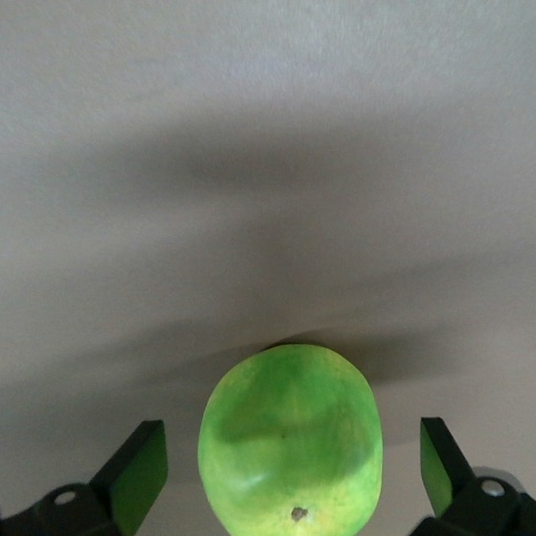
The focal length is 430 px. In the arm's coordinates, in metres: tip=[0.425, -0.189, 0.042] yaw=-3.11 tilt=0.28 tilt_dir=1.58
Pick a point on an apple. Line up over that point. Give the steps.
Apple: pixel (290, 440)
Where the gripper would land: (293, 427)
Error right in the picture ≈ 0.000 m
Error up in the picture ≈ 0.000 m
Picture right, in the arm's axes = (cos(yaw), sin(yaw)) = (cos(-3.11), sin(-3.11)) = (-1.000, -0.032)
Picture up, in the arm's axes = (-sin(yaw), cos(yaw)) = (0.032, -1.000)
Move = error right × picture right + error up × picture up = 0.000 × (-1.000, -0.032) + 0.000 × (0.032, -1.000) = (0.000, 0.000) m
New position = tip + move = (0.425, -0.189) + (0.000, 0.000) = (0.425, -0.189) m
Length of the move = √(0.000² + 0.000²) = 0.000 m
Lined up to begin with (within 0.02 m)? 0.000 < 0.02, so yes
